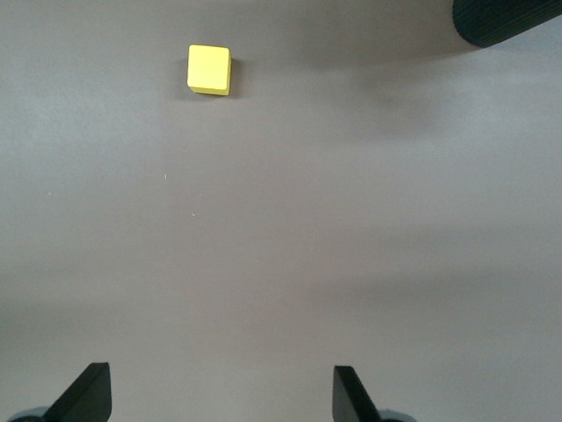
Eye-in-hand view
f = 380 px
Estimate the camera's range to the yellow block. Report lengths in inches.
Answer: 18
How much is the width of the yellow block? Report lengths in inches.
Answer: 2
